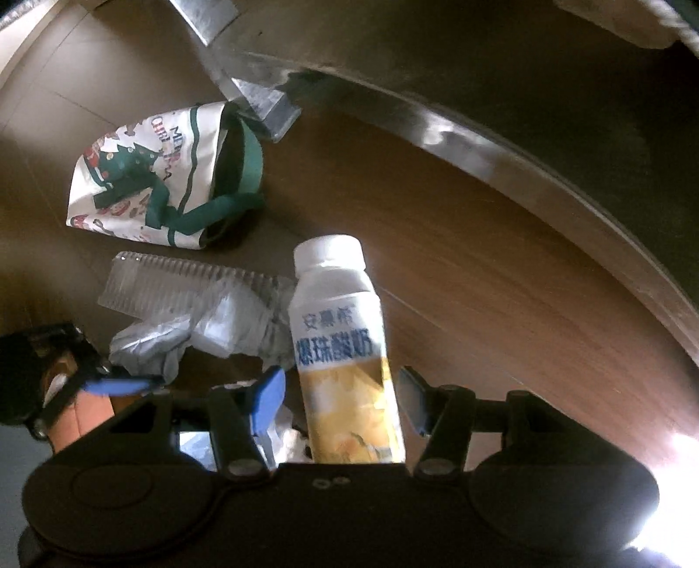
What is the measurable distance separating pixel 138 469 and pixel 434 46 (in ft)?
0.564

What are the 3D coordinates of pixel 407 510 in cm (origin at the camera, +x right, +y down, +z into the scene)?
(1.1, 3.6, 4.6)

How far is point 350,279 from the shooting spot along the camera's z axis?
169 millimetres

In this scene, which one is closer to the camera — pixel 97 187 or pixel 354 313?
pixel 354 313

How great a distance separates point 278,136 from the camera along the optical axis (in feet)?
0.759

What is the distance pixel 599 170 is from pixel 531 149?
31mm

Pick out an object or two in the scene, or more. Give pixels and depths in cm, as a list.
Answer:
- white-capped yoghurt drink bottle (341, 345): 16.0 cm

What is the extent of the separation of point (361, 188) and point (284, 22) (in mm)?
126

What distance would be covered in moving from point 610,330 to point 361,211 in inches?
8.05

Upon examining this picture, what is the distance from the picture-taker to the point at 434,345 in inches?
7.89

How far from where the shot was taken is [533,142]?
0.311 feet

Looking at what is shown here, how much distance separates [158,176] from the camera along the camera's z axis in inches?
9.64

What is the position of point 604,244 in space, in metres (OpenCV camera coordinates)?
(0.107, -0.022, 0.100)

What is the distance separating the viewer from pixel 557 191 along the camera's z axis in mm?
97

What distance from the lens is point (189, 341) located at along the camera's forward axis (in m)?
0.203

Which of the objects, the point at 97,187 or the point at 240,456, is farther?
the point at 97,187

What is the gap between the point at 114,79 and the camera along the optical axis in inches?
11.57

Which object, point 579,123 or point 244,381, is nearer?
point 579,123
